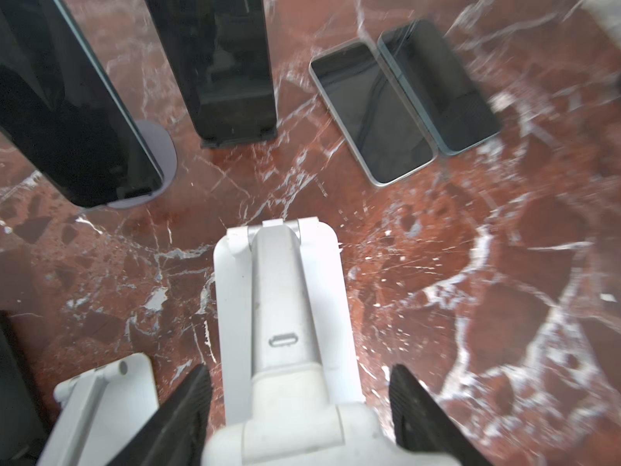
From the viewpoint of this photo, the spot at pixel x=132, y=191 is 19.9 cm away.
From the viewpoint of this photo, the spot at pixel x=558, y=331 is 23.0 cm away.
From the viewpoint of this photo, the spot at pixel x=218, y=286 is 13.4 cm away.
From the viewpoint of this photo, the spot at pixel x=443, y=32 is 30.3 cm away.
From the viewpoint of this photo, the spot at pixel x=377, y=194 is 25.0 cm away.
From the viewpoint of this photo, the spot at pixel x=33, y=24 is 12.4 cm away.
